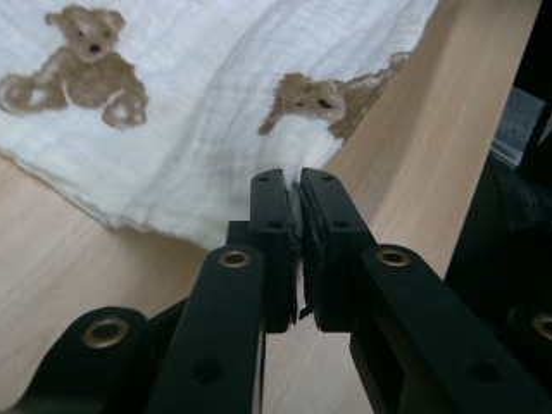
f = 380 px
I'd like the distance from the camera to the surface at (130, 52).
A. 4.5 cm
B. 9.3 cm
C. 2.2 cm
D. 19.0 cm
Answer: D.
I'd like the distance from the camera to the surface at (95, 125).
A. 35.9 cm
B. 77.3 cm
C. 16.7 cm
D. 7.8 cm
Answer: C.
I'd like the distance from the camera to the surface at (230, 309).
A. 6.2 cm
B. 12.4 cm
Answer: A.
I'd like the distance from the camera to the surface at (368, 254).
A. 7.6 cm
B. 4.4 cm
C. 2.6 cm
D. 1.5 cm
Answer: A.
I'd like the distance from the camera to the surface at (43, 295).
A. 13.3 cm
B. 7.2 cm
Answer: A.
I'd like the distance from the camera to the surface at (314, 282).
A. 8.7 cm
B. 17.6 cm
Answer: A.
